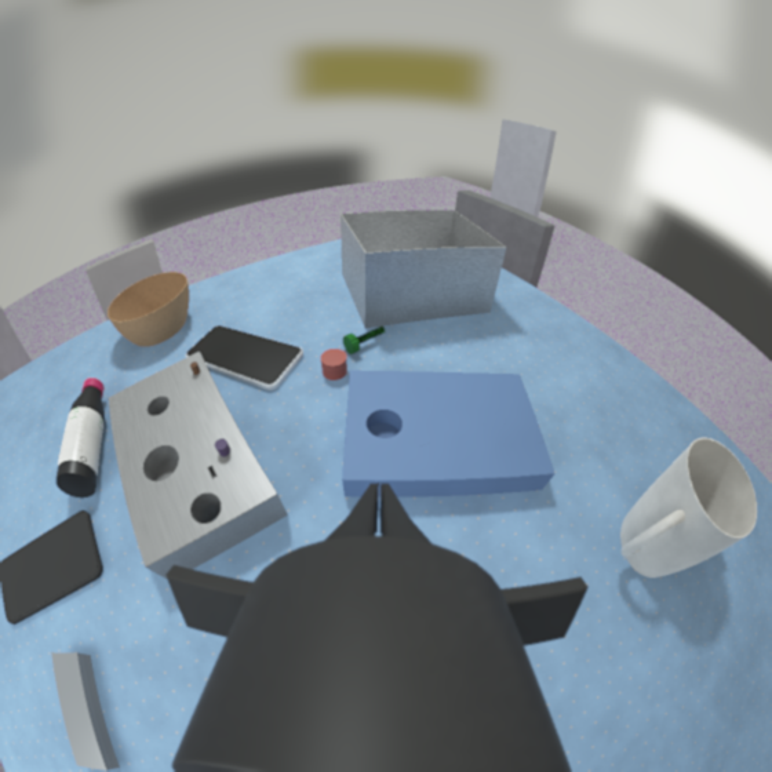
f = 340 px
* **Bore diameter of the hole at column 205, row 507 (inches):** 1 inch
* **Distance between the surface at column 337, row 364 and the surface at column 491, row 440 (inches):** 7 inches
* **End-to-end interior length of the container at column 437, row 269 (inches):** 7 inches
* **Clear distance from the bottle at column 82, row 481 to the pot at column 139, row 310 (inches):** 3 inches
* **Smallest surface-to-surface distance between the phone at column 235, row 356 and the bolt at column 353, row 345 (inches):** 2 inches
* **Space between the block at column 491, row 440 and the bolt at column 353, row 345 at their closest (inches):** 2 inches
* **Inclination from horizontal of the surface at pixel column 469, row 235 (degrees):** 90 degrees
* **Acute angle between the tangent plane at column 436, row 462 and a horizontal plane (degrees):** 0 degrees
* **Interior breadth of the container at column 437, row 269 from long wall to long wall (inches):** 6 inches
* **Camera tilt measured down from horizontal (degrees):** 46 degrees
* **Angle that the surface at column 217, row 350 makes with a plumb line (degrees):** 90 degrees
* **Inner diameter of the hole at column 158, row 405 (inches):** 1 inch
